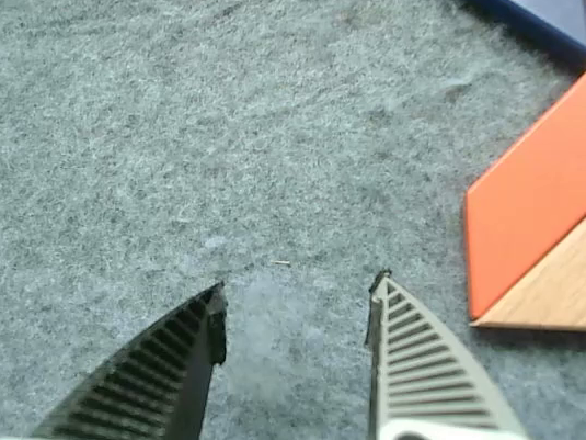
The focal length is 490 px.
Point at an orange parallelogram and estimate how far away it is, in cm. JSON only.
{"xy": [543, 185], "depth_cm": 12.8}
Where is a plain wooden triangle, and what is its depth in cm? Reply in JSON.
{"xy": [558, 295], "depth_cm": 12.4}
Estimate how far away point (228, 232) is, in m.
0.159
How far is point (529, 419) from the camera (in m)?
0.127
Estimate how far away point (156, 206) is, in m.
0.168
